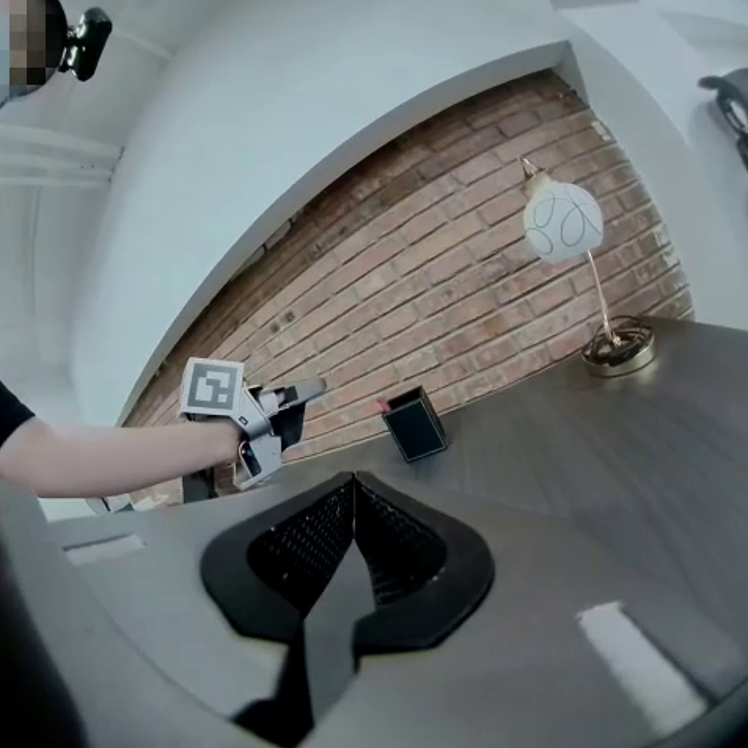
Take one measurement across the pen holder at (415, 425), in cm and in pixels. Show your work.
Real span ≈ 9.2 cm
Edges: (393, 436), (435, 415)
Span in pixels = sqrt((435 - 393)^2 + (436 - 415)^2) = 47 px
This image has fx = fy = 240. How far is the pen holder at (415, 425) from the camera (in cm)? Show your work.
Depth = focal length * real span / span in pixels = 240 * 9.2 / 47 = 47.0 cm
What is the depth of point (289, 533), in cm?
6.7
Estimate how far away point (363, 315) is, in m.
0.63
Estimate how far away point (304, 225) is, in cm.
63.2
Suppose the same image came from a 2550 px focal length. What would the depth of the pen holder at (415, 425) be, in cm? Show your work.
Depth = focal length * real span / span in pixels = 2550 * 9.2 / 47 = 499.1 cm
